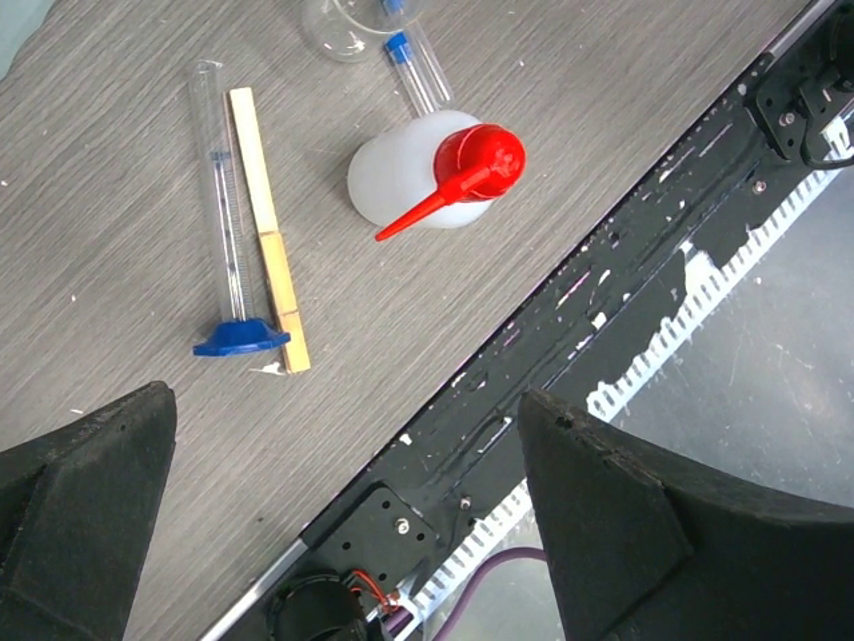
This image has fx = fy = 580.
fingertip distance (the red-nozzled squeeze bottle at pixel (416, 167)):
16.3cm.
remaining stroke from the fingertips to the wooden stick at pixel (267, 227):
19.4cm.
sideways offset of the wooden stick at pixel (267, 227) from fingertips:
Left: 5.1cm.
